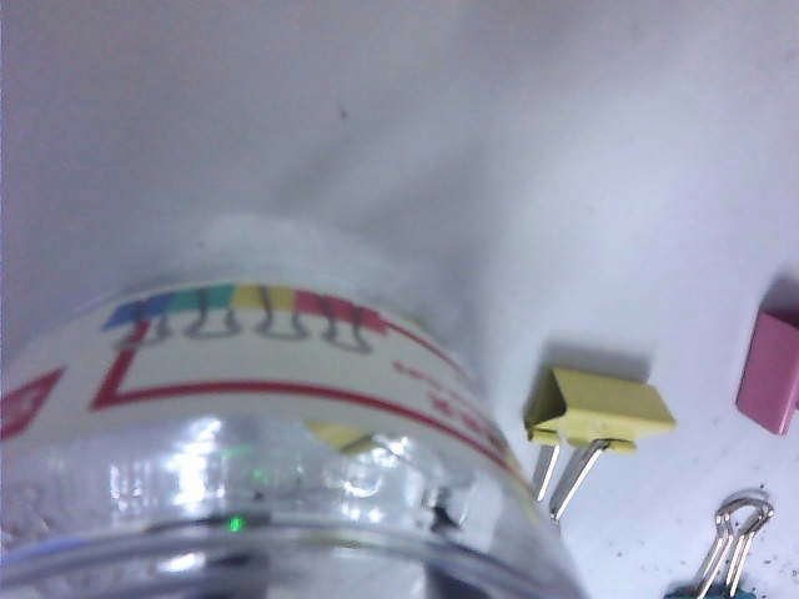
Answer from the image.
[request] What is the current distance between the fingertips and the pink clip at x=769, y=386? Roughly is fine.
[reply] About 10 cm from the pink clip at x=769, y=386.
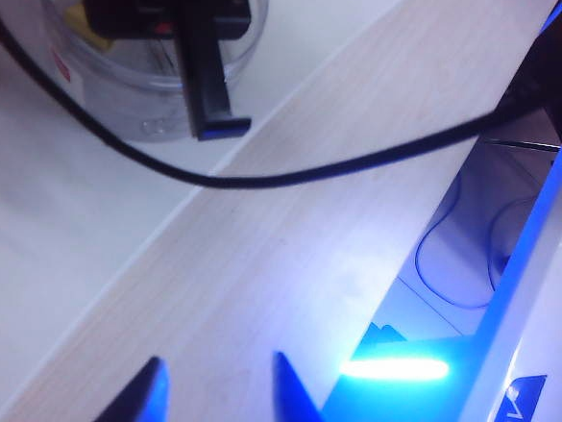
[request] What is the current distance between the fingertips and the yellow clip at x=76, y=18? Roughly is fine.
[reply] About 13 cm from the yellow clip at x=76, y=18.
